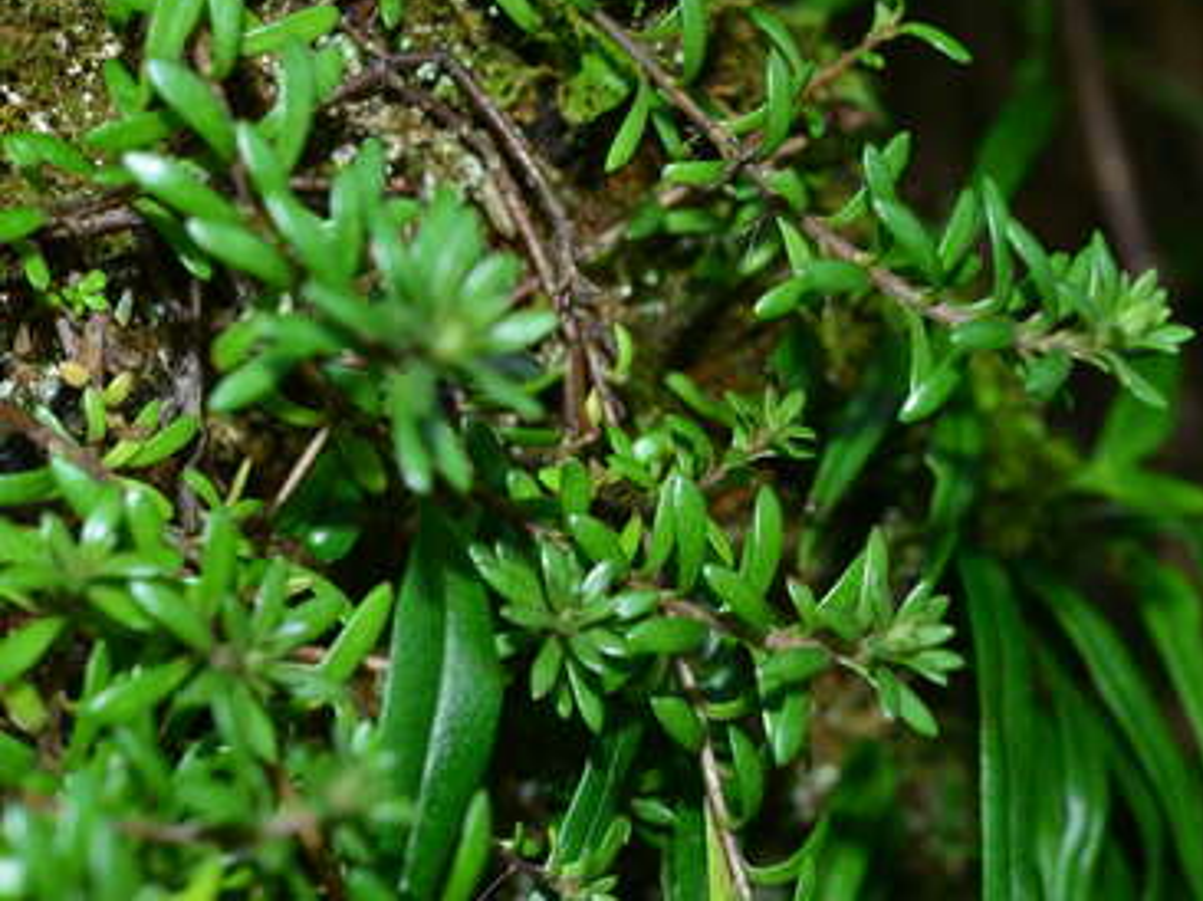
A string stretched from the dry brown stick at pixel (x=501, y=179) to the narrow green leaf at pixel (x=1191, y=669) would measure 17.6 centimetres.
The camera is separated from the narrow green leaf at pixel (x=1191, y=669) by 50.1 centimetres.
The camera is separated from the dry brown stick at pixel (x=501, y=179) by 41.5 centimetres.
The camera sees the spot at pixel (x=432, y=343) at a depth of 32.1 centimetres.
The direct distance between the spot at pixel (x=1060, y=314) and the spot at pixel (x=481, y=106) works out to 10.1 centimetres.
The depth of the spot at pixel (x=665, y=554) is 37.3 centimetres.
